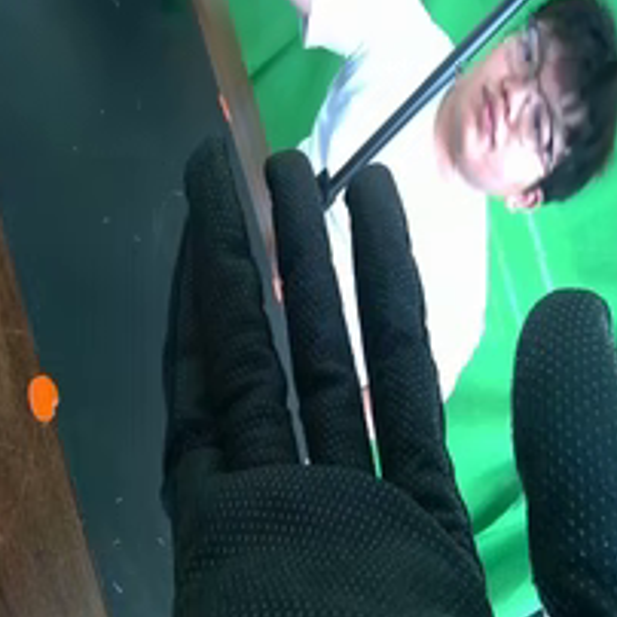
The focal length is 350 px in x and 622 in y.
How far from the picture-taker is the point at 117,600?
0.550 feet

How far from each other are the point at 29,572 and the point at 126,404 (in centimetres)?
6.6

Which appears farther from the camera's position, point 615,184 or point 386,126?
point 615,184

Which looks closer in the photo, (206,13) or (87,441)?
(87,441)

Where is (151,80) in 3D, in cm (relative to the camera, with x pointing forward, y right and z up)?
(30.6, -14.0, 11.4)

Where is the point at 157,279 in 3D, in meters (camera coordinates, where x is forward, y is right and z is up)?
(0.248, -0.109, 0.012)

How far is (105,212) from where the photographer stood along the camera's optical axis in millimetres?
223

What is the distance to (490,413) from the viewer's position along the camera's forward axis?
150.0 centimetres

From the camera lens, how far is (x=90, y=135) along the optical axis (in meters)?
0.228

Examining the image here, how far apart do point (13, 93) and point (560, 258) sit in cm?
161.2

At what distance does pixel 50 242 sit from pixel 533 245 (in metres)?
1.515

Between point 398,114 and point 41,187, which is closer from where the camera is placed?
point 41,187

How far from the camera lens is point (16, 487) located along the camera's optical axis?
0.477ft

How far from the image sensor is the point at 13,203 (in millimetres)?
174

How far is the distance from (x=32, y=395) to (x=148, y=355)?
0.069 meters

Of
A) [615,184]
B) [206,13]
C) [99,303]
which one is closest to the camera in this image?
[99,303]

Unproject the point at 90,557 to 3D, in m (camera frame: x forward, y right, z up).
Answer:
(0.162, -0.102, -0.066)

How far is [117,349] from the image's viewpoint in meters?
0.205

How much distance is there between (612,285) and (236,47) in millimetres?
1476

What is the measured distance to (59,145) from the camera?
0.206m

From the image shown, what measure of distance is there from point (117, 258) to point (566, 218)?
1557mm

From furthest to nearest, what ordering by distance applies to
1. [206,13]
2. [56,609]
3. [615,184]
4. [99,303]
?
[615,184] > [206,13] > [99,303] > [56,609]

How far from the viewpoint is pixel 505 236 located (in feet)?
4.356
